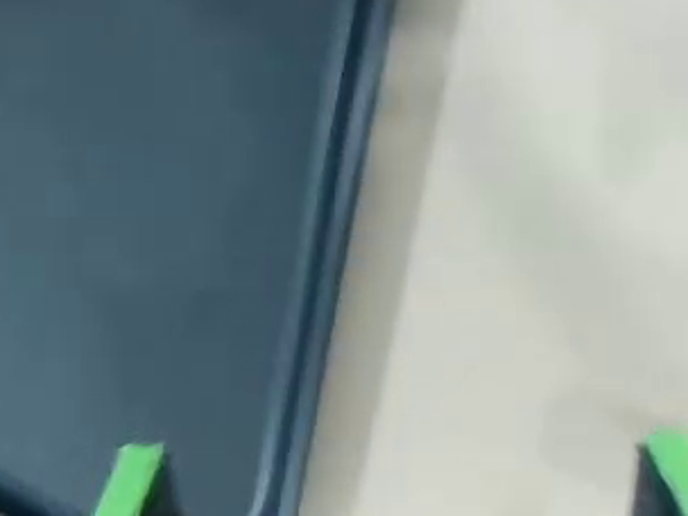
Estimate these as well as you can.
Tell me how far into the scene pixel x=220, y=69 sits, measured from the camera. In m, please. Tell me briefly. Measured from the camera, pixel x=220, y=69 is 0.220 m away.
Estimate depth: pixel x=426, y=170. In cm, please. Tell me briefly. Pixel x=426, y=170 is at a depth of 20.6 cm.
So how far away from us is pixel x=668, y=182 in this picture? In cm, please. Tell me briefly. The z-distance from the camera to pixel x=668, y=182 is 18.4 cm.
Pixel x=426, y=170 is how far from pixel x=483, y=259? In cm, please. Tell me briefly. The distance separating pixel x=483, y=259 and pixel x=426, y=170 is roughly 2.7 cm.
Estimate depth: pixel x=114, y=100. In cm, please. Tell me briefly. In camera coordinates, pixel x=114, y=100 has a depth of 23.5 cm.
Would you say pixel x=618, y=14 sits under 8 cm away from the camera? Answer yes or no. no
